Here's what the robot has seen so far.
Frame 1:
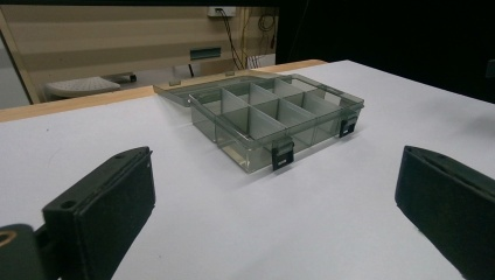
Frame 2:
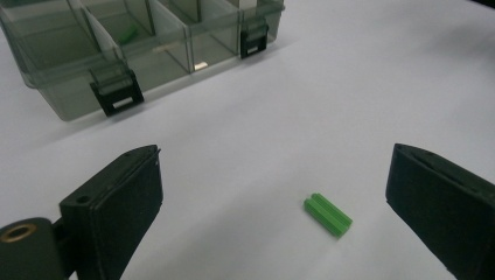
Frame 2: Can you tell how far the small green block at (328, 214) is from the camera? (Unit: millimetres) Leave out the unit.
142

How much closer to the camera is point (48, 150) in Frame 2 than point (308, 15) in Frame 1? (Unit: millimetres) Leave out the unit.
1245

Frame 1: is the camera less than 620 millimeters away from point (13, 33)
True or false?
false

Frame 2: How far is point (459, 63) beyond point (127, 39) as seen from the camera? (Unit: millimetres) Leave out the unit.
44

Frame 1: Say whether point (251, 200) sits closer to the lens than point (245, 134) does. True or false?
true

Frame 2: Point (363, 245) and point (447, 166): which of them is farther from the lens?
point (363, 245)

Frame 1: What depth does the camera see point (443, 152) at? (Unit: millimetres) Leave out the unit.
325

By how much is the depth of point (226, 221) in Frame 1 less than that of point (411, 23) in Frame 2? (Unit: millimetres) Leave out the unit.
104

